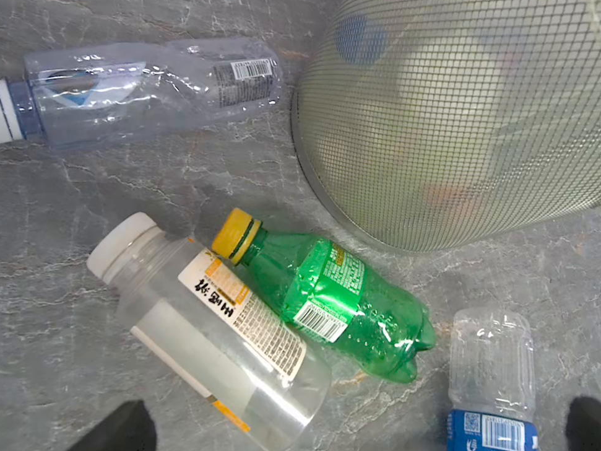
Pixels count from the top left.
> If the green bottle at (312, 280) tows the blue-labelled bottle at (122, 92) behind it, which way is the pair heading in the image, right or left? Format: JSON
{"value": "right"}
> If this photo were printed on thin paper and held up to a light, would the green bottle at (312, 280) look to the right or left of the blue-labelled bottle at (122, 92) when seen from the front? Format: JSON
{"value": "right"}
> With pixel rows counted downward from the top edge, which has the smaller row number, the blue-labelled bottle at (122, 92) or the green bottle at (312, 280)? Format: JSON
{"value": "the blue-labelled bottle"}
